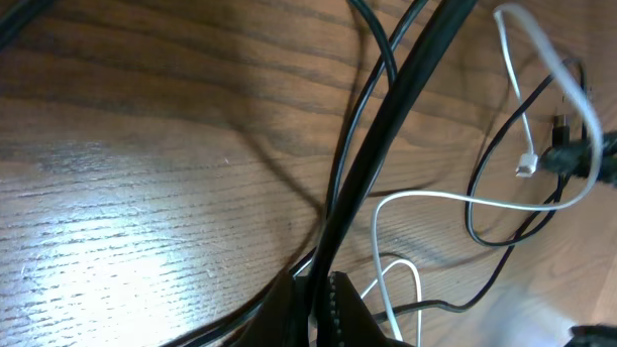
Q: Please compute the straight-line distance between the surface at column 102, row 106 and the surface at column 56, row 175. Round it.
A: 1in
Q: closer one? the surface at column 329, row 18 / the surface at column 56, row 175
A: The surface at column 56, row 175
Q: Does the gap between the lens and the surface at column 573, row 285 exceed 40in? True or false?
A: False
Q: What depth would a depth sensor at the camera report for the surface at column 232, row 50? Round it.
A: 5in
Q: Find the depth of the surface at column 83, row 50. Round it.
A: 4in
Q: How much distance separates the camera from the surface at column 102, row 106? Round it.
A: 4in
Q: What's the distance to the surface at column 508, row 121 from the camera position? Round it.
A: 10in
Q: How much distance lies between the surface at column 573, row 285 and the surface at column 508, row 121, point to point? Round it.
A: 19in
